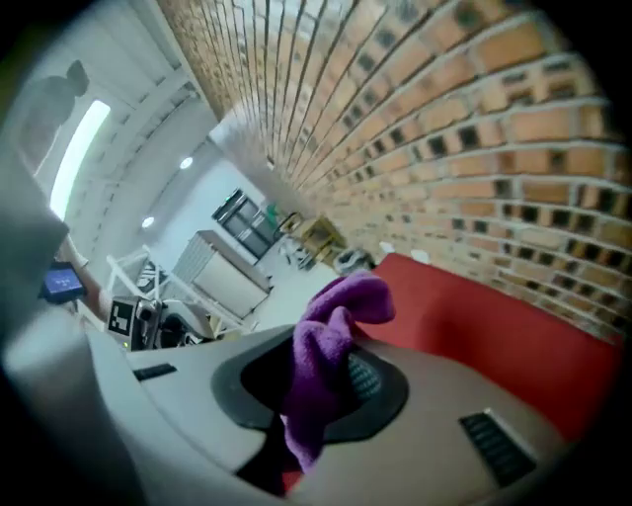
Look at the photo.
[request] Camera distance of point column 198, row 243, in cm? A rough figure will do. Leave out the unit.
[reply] 224
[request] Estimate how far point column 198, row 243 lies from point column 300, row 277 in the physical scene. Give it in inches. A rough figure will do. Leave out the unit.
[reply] 75
